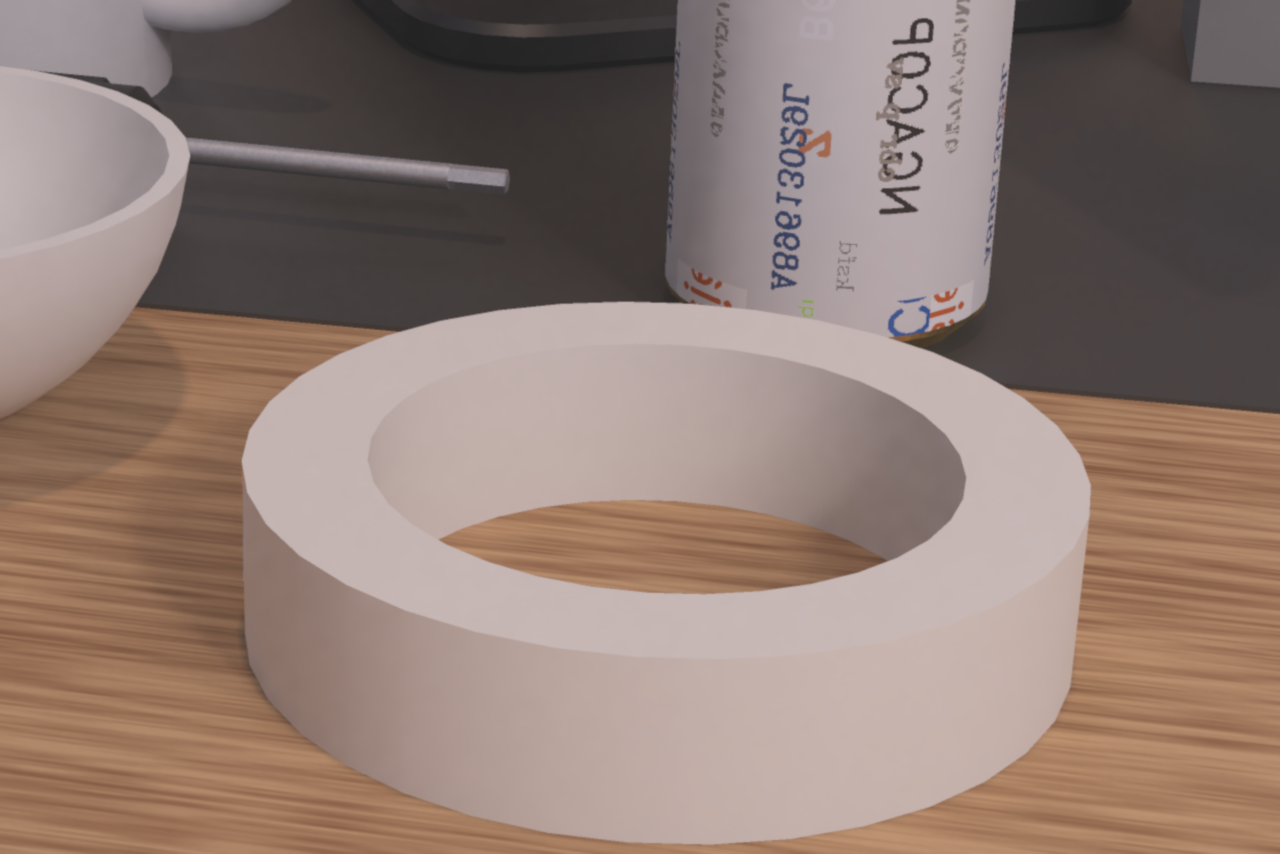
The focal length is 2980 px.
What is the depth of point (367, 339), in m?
0.474
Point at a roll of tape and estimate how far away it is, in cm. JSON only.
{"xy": [662, 672], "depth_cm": 33.1}
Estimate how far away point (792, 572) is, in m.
0.404
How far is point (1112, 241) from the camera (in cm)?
52.7
